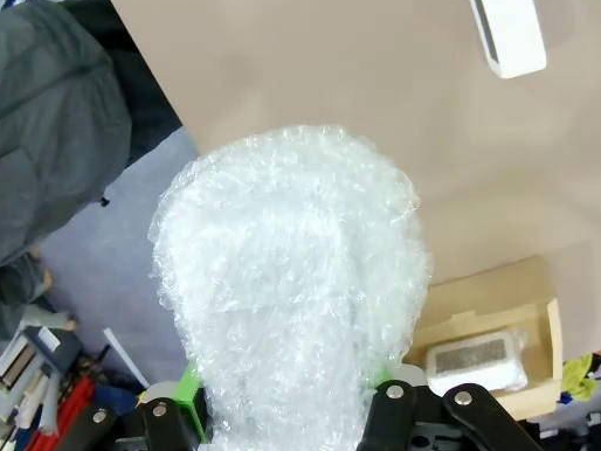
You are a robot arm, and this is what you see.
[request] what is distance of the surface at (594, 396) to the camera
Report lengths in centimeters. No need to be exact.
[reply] About 189 cm from the camera.
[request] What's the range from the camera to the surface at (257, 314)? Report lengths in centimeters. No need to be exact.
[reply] The surface at (257, 314) sits about 11 cm away.
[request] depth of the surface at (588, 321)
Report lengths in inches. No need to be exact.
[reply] Estimated at 22 in.
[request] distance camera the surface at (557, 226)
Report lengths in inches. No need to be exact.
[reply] 19 in from the camera.
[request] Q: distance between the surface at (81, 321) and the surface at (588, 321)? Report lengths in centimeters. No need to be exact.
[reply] The distance is about 266 cm.
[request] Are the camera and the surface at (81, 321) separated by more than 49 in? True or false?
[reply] true
